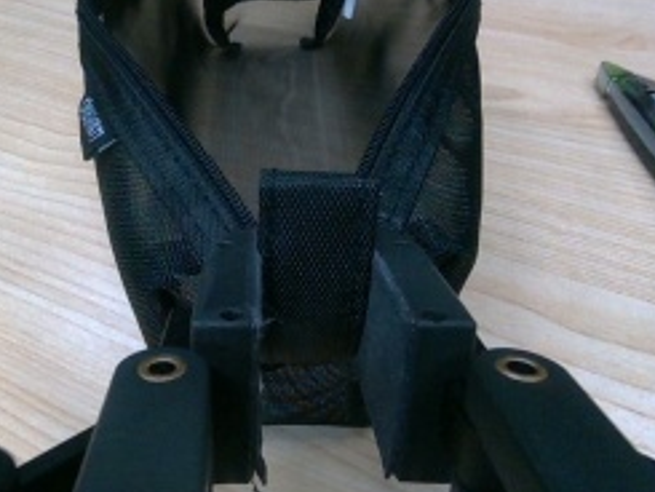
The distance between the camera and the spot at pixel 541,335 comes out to eighteen centimetres.
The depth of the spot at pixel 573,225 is twenty-one centimetres.
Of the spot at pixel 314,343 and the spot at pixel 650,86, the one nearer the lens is the spot at pixel 314,343.
